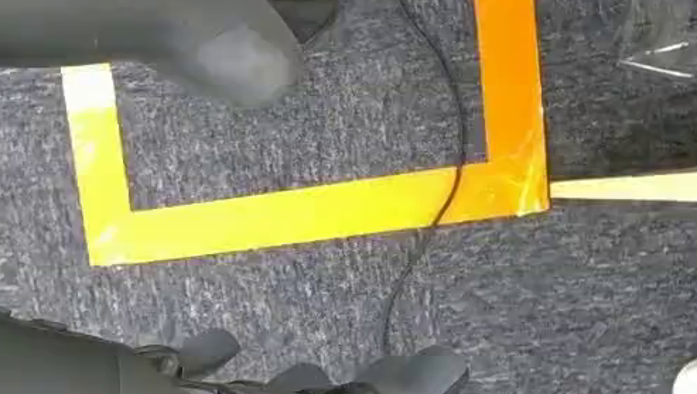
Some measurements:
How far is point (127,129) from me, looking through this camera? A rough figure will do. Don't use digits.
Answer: Seventy-three centimetres.
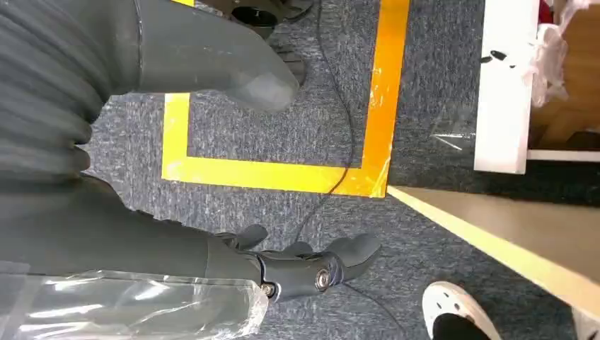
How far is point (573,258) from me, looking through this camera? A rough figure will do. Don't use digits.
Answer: Eighteen centimetres.
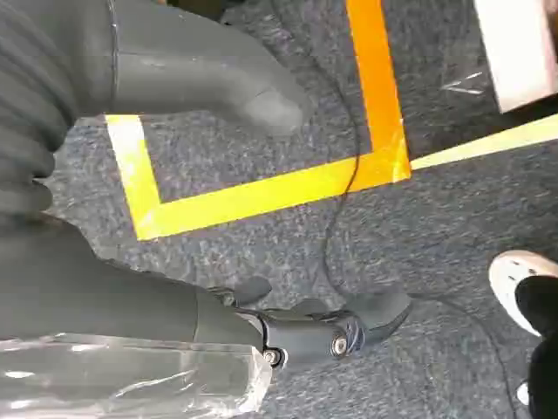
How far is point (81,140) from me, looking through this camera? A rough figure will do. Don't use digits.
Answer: Seventy-seven centimetres.
